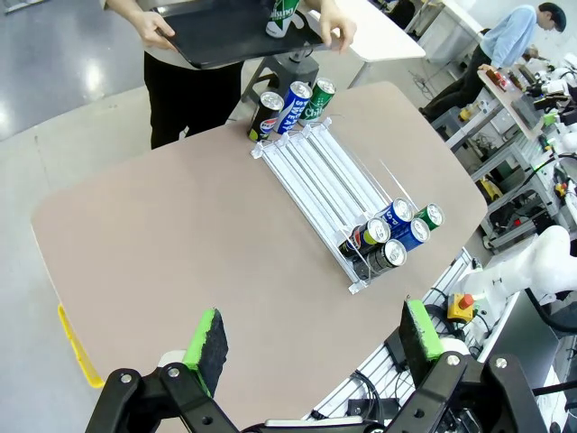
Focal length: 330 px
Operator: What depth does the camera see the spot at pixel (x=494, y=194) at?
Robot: I'd say 228 cm.
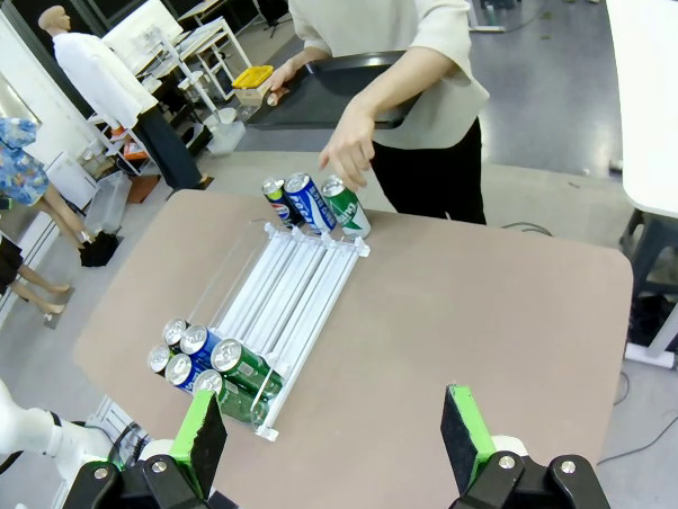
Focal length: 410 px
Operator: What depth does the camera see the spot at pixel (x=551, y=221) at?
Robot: I'd say 163 cm.
